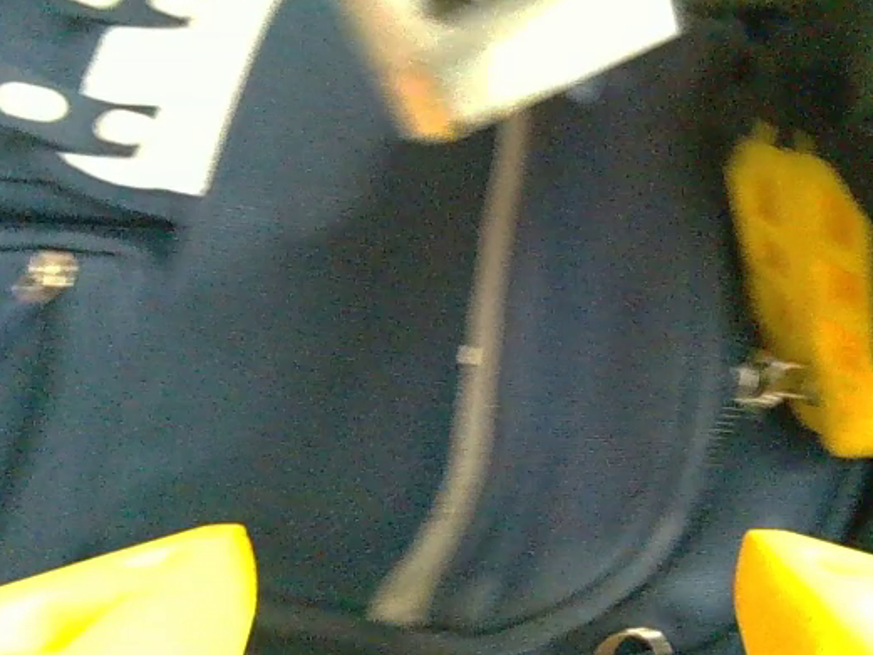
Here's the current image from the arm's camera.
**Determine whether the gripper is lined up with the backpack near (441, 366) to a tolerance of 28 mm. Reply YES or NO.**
YES

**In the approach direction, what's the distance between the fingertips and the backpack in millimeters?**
Close to 74 mm.

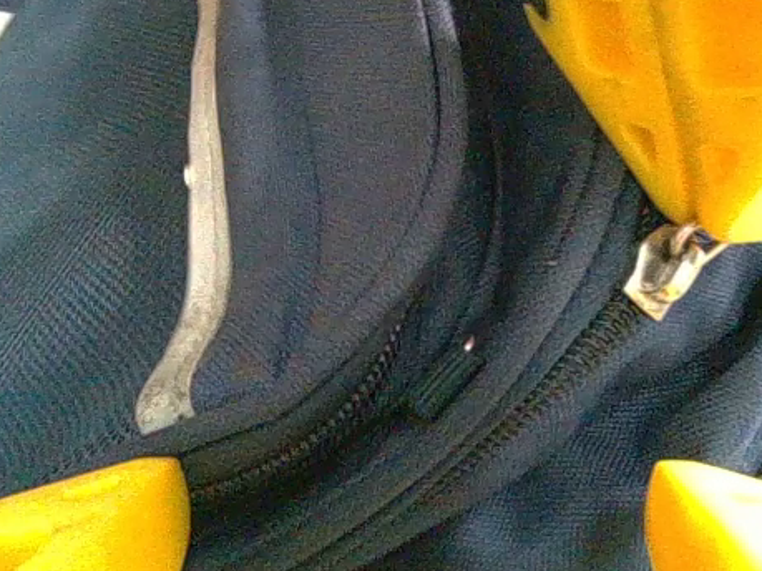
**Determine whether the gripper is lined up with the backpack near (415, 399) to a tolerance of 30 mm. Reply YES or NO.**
YES

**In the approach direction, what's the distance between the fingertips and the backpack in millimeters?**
Close to 8 mm.

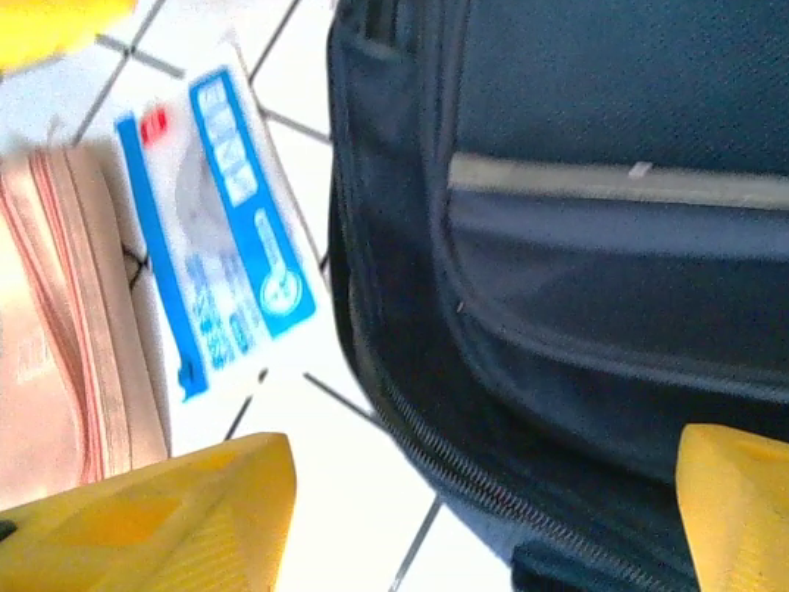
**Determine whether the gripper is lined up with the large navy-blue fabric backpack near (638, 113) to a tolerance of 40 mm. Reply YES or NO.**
NO

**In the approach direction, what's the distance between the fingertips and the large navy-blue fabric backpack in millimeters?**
Close to 100 mm.

